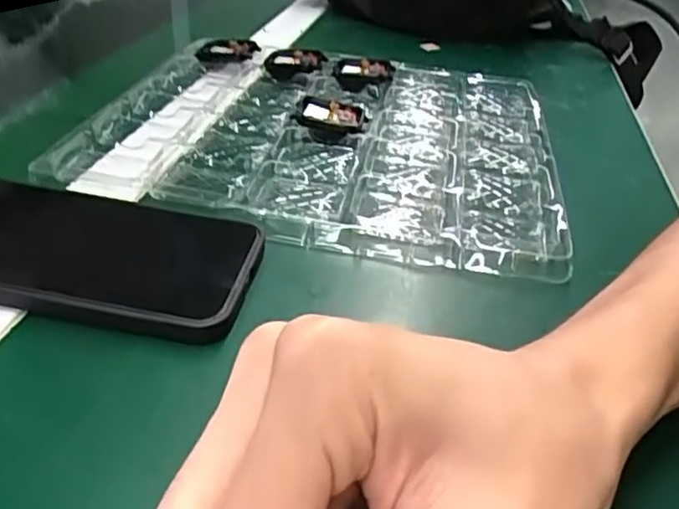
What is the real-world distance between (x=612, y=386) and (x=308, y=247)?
168 mm

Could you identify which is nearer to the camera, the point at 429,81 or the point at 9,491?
the point at 9,491

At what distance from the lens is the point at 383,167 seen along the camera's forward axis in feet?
1.274

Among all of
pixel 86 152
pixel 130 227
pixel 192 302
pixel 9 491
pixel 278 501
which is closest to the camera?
pixel 278 501

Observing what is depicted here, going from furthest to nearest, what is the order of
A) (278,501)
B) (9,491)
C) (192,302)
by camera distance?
(192,302) > (9,491) > (278,501)

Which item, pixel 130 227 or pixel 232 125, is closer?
pixel 130 227

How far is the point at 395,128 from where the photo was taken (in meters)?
0.434

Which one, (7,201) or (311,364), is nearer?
(311,364)

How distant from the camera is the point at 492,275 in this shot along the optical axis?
11.85 inches

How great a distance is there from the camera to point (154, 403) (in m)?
0.224

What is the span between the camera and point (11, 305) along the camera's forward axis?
254 mm

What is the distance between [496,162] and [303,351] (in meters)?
0.300

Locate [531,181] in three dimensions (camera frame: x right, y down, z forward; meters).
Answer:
(0.117, -0.045, 0.387)

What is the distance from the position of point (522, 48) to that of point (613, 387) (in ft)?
1.684

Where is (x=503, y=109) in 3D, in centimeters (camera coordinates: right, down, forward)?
(12.4, -10.9, 47.7)

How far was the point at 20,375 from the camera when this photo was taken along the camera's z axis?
233 millimetres

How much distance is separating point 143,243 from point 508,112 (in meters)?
0.303

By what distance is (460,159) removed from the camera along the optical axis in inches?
15.53

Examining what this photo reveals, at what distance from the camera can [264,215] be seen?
32.3cm

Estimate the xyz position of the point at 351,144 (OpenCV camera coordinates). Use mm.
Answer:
(7, -70, 402)

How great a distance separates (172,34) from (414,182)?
53.22 inches

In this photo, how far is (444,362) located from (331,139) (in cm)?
27.2

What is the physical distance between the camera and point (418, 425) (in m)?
0.136
